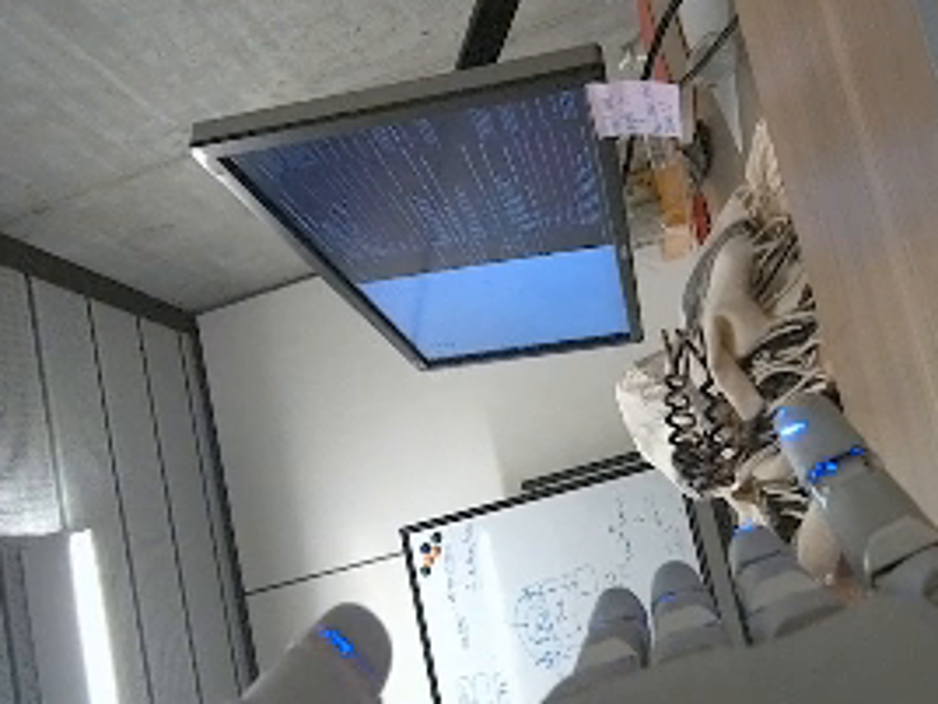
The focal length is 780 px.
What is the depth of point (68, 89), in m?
1.42
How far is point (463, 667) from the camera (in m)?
2.09
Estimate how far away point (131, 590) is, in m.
2.03
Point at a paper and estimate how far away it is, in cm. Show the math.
Position in the image: (635, 106)
Opposite edges: (593, 110), (680, 110)
Size in pixels = 680 - 593 = 87 px
Real size ≈ 7.4 cm
Distance from the camera = focal length * real size / size in pixels = 780 * 7.4 / 87 = 66.3 cm
